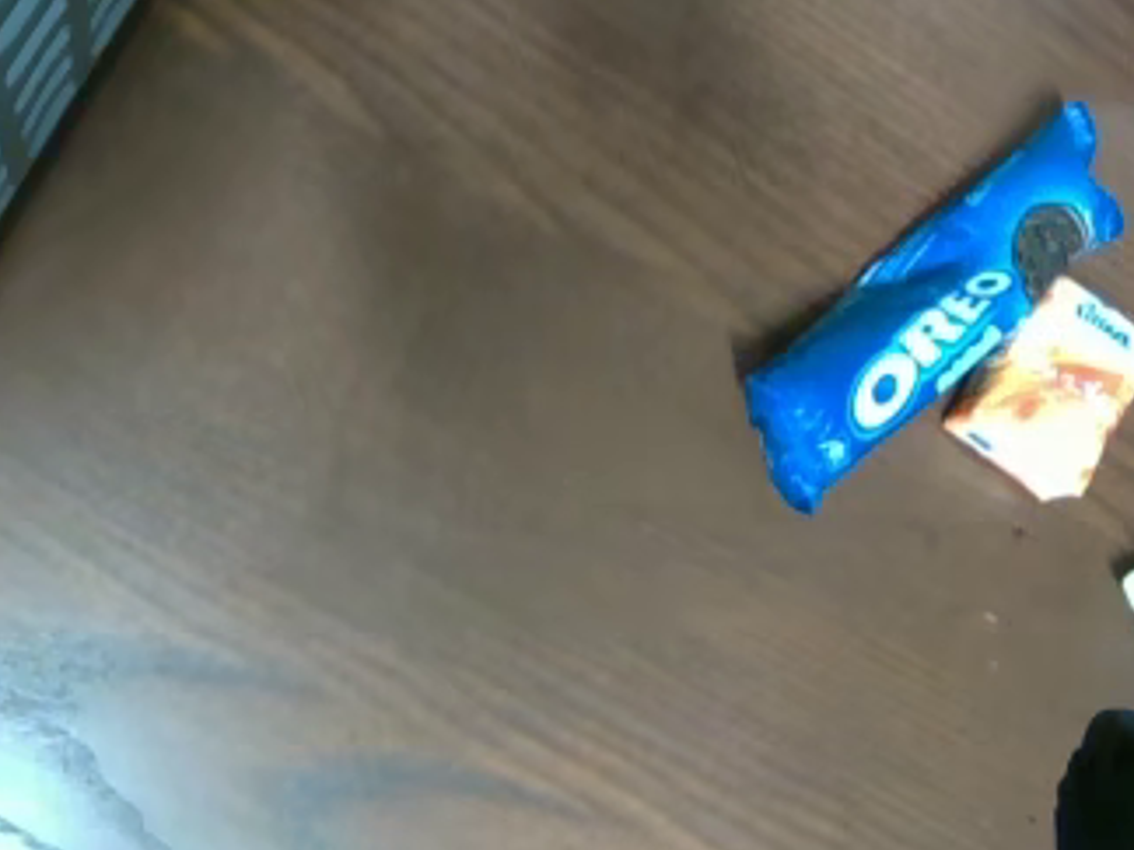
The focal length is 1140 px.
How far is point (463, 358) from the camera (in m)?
0.405
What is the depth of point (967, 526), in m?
0.444
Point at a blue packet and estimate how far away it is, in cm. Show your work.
Position in the image: (946, 292)
Edges: (890, 252), (982, 358)
Span in the image = sqrt((982 - 890)^2 + (358 - 252)^2) = 140 px
Physical span ≈ 5.4 cm
Depth = focal length * physical span / span in the image = 1140 * 5.4 / 140 = 44.0 cm
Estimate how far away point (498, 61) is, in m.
0.422
